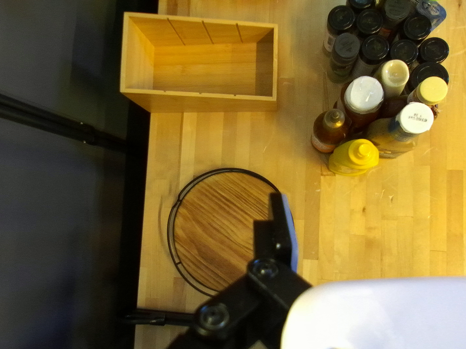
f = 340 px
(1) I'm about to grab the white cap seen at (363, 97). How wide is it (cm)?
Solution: 5.4 centimeters
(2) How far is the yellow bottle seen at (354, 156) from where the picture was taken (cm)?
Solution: 51.7 centimeters
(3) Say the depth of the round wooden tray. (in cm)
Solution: 65.4 centimeters
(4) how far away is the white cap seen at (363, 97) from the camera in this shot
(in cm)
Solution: 51.1 centimeters
